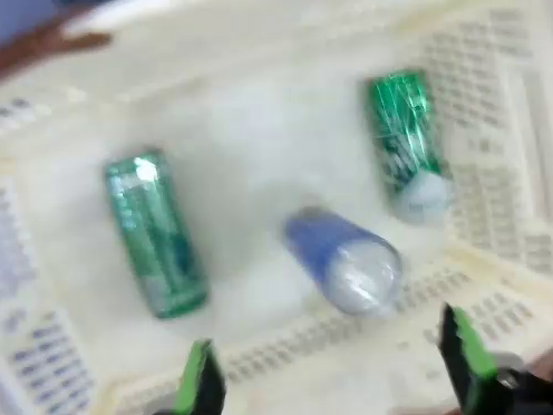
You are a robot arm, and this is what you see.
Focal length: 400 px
> how far away is pixel 289,169 from the camera in this shot
[1] 9.4 cm
[2] 34.7 cm
[3] 18.1 cm
[4] 66.6 cm
[2] 34.7 cm
> Answer this for the image: pixel 336,259 closer to the camera than pixel 234,357?
[1] Yes
[2] No
[1] Yes
> I'd like to know the distance between pixel 8,89 and pixel 336,259.
[1] 19.0 cm
[2] 26.6 cm
[3] 13.5 cm
[1] 19.0 cm
> Tell me how far into the scene pixel 319,254 sits, measured from the camera.
[1] 5.7 cm
[2] 25.5 cm
[3] 12.0 cm
[4] 53.8 cm
[2] 25.5 cm
